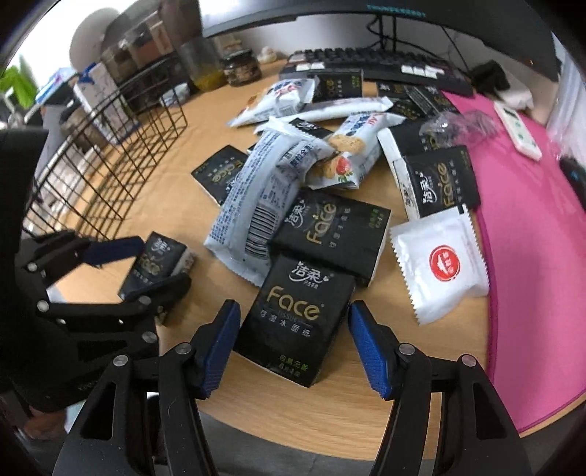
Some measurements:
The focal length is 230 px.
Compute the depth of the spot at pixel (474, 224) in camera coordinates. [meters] Roughly 0.132 m.
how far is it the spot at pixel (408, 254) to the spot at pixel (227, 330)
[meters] Roughly 0.109 m.
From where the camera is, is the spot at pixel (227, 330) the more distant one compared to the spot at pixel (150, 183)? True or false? False.
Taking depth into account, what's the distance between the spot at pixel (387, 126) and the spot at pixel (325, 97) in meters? Roughly 0.111 m.
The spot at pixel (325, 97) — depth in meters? Roughly 0.225 m.
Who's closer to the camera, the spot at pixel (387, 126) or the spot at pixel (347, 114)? The spot at pixel (387, 126).
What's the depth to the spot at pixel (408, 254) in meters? Roughly 0.124 m.
